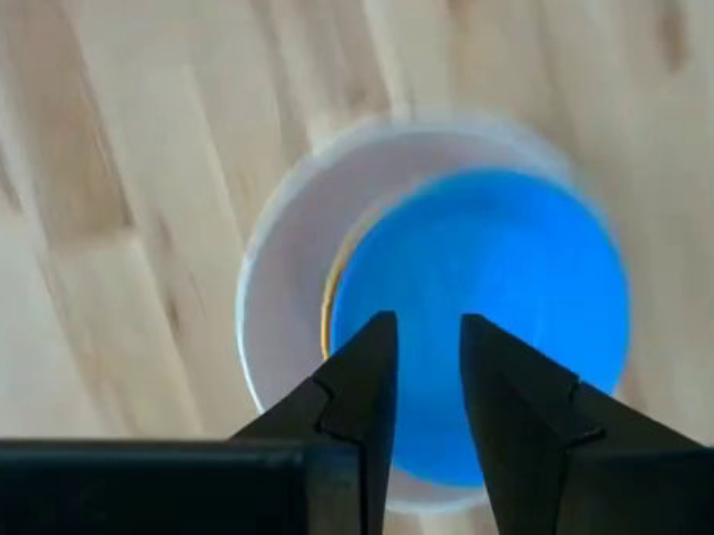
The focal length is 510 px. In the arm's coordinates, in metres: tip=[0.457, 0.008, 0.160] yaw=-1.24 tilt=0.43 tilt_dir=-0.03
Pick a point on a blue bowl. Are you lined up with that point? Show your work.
Blue bowl: at (493, 246)
Spot straight below the gripper: (360, 310)
Error right in the image ≈ 0.045 m
Error up in the image ≈ 0.028 m
Image right, in the arm's axes = (cos(yaw), sin(yaw)) = (cos(-1.24), sin(-1.24)) = (0.325, -0.946)
Image up, in the arm's axes = (-sin(yaw), cos(yaw)) = (0.946, 0.325)
Move = error right * image right + error up * image up = 0.045 * (0.325, -0.946) + 0.028 * (0.946, 0.325) = (0.041, -0.033) m
New position = tip + move = (0.457, 0.008) + (0.041, -0.033) = (0.498, -0.025) m
Length of the move = sqrt(0.041^2 + (-0.033)^2) = 0.053 m
Lined up (within 0.02 m)? 0.053 >= 0.02, so no
